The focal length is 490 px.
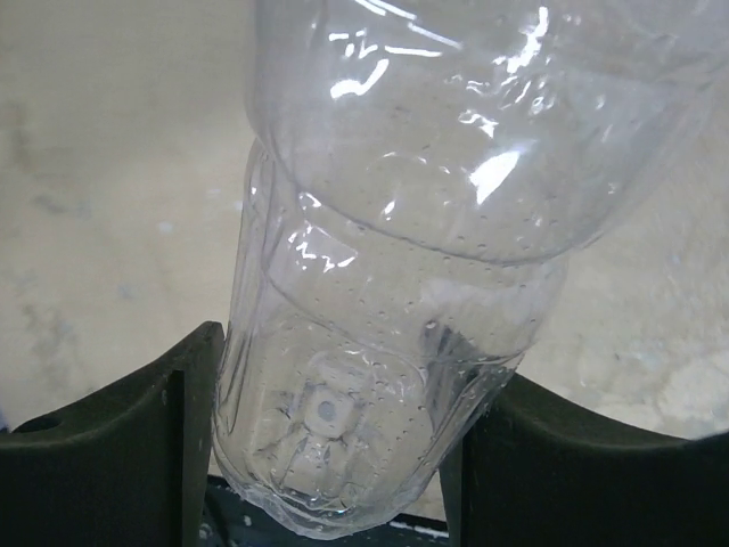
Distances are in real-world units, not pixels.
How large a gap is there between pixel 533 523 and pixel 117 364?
429mm

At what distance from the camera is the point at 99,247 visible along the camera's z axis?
1.214 ft

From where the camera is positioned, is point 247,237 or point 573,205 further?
point 247,237

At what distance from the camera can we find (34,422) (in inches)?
2.93

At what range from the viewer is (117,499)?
70 millimetres

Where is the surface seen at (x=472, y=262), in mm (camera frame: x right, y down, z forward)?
(51, -5, 238)

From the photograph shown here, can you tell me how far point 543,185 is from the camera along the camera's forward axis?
0.22 meters

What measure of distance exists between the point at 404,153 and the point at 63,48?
247 millimetres

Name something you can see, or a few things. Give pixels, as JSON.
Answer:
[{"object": "clear bottle", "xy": [374, 262]}]

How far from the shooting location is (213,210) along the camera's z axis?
1.008 ft

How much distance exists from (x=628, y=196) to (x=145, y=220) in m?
0.29

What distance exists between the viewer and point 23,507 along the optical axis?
0.172 ft

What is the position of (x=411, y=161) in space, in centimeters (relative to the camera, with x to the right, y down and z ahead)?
(2.1, -5.1, 22.8)

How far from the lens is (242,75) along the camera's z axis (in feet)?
0.86

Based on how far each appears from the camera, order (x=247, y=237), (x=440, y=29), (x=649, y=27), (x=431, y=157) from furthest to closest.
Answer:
(x=247, y=237) → (x=431, y=157) → (x=440, y=29) → (x=649, y=27)

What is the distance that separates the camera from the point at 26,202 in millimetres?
388

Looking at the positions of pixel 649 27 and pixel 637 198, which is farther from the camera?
pixel 637 198

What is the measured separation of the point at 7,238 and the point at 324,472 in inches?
17.65
